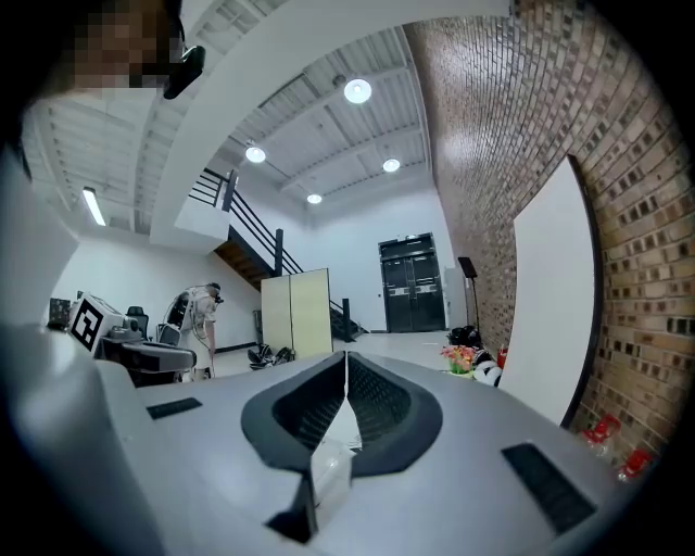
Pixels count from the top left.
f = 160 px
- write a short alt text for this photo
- fisheye view over a gripper in a large room with a brick wall and a staircase.
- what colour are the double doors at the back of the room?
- black or dark grey
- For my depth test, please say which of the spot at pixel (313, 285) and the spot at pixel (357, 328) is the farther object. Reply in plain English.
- The spot at pixel (357, 328) is further.
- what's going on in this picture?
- a wide fisheye shot looks past a grey and black gripper into a bright, high-ceilinged room where someone wearing gear stands near a staircase, with a brick wall and a white board on the right.
